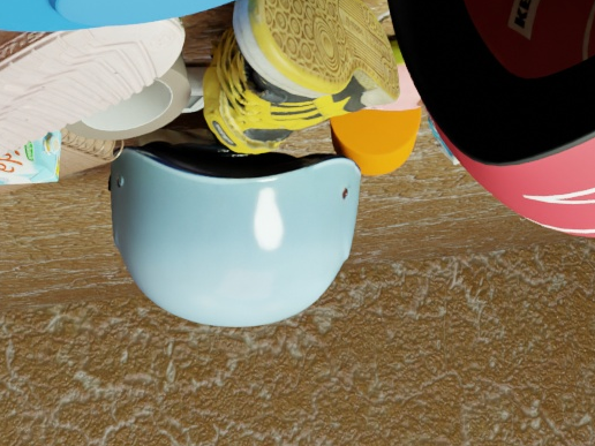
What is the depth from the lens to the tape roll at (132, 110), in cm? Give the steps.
Opposite edges: (69, 131), (184, 61)
Physical span parallel to the image plane ≈ 9.5 cm
Apparent span = sqrt((184 - 69)^2 + (131 - 61)^2) = 135 px
Focal length ≈ 1060 px
Distance = focal length * physical span / apparent span = 1060 * 9.5 / 135 = 74.6 cm
